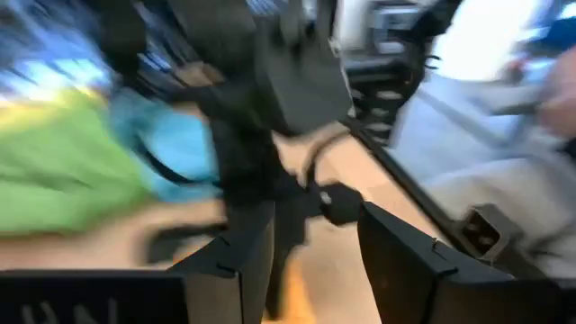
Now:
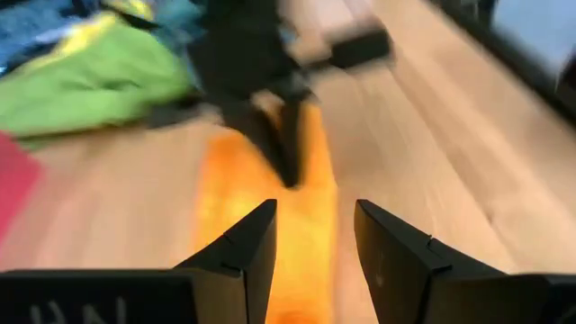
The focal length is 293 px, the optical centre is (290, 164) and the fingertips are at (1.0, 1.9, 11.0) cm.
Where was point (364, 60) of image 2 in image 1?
[345, 221]
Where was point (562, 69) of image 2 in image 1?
[463, 218]
